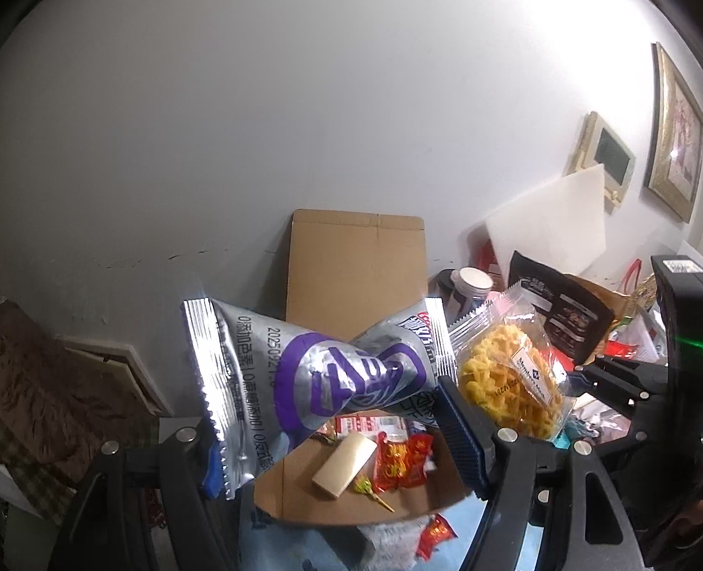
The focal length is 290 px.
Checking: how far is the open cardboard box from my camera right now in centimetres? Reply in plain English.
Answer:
44.6 cm.
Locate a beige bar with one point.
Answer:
column 344, row 458
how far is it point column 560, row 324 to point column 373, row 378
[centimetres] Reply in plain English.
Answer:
50.6 cm or so.
